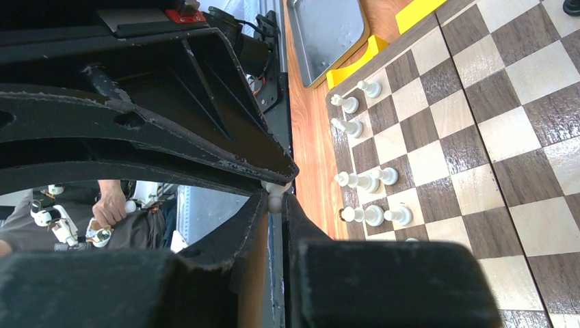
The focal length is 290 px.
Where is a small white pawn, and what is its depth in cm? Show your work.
Location: (371, 88)
Edge pixels: (358, 88), (380, 91)
Apparent size = √((380 - 358)² + (91 - 88)²) = 22 px
Real size ≈ 2.2 cm
Distance from the camera = focal length · real size / apparent size = 290 · 2.2 / 22 = 29.0 cm
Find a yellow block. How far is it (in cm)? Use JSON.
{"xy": [337, 75], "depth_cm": 35.3}
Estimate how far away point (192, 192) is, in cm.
80.2
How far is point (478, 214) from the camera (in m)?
0.203
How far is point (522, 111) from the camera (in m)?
0.190
